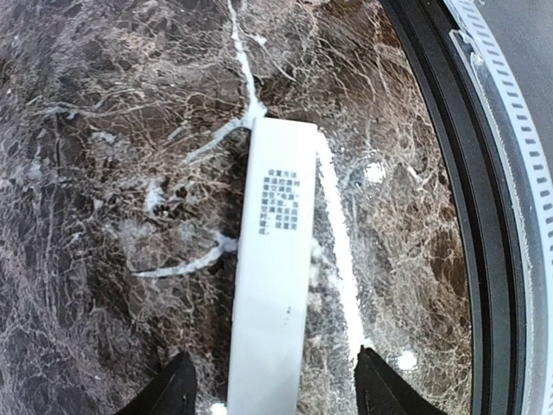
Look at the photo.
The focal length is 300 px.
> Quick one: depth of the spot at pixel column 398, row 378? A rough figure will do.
7 cm
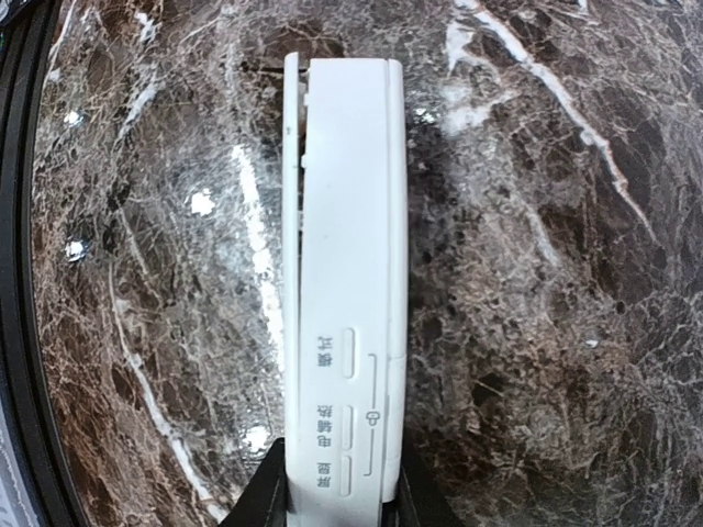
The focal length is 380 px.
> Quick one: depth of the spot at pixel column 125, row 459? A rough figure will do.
12 cm
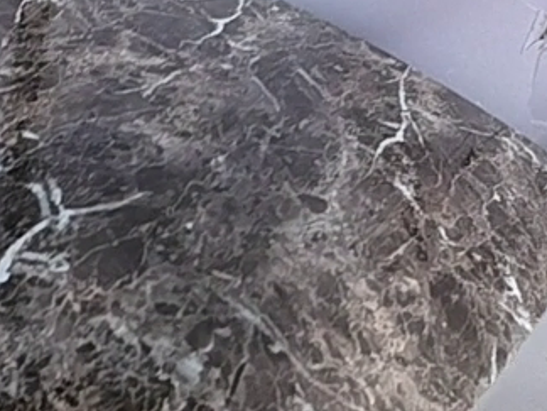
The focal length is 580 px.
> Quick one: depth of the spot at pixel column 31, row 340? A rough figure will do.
19 cm
